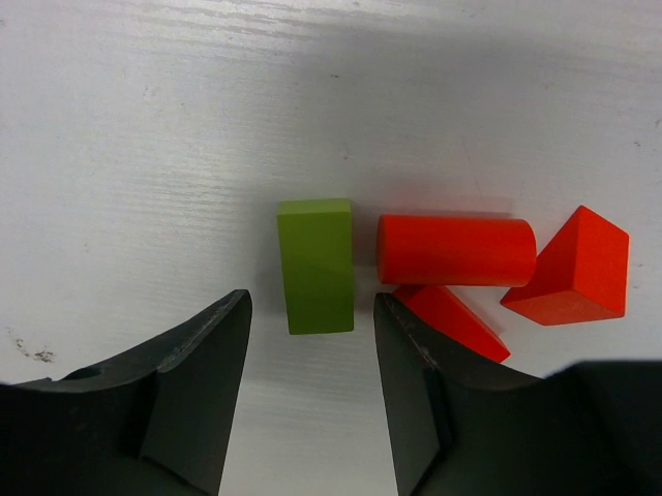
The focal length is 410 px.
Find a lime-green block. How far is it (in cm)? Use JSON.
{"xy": [313, 226], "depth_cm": 13.5}
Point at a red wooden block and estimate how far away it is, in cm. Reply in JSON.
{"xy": [577, 284], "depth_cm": 13.5}
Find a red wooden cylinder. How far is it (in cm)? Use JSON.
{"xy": [421, 248], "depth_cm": 13.2}
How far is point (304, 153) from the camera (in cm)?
13.8
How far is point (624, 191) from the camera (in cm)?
14.4
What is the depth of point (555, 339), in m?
0.172
